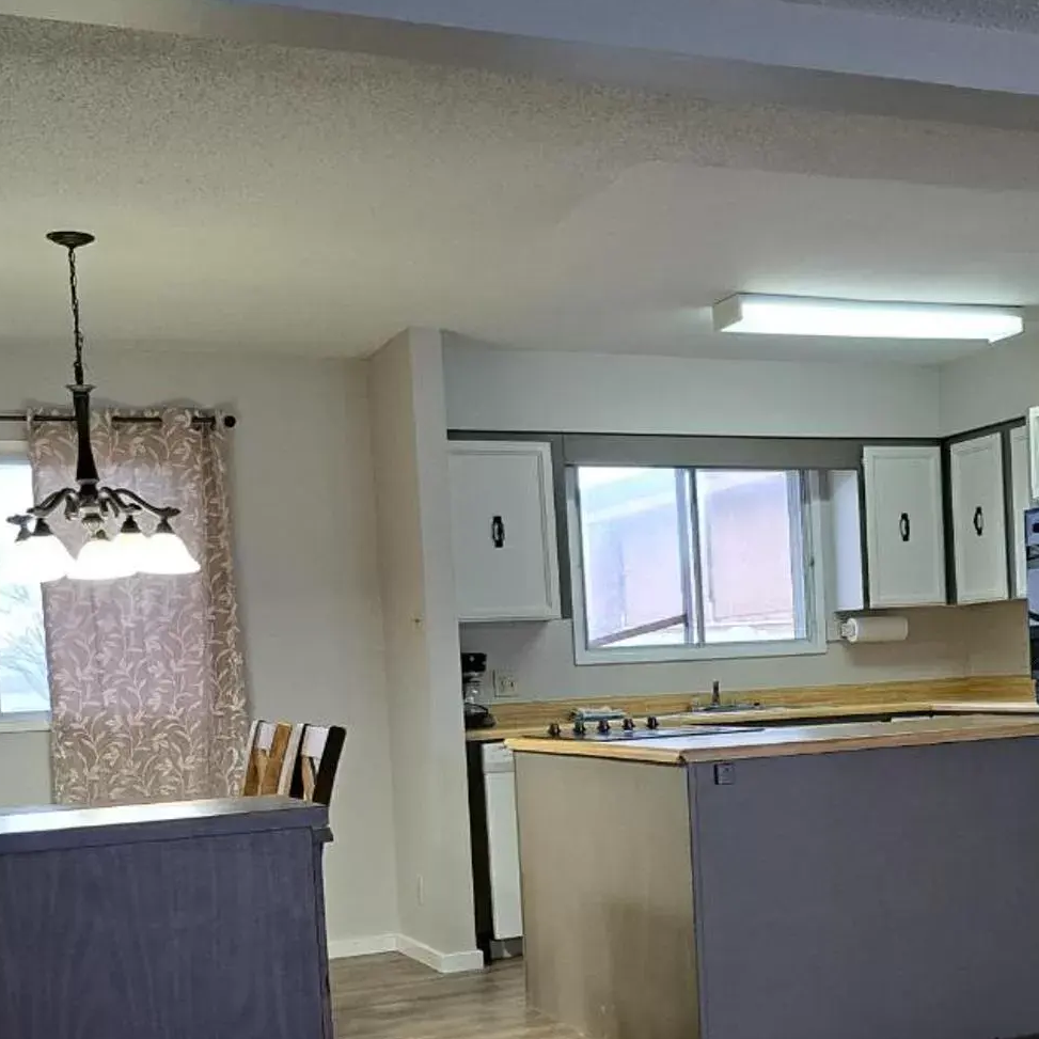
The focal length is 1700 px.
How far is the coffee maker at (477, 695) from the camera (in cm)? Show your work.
Edges: (470, 652), (480, 729)
True size ≈ 33.4 cm
Apparent size = √((480 - 470)² + (729 - 652)²) = 78 px
Depth = focal length · true size / apparent size = 1700 · 33.4 / 78 = 727.9 cm
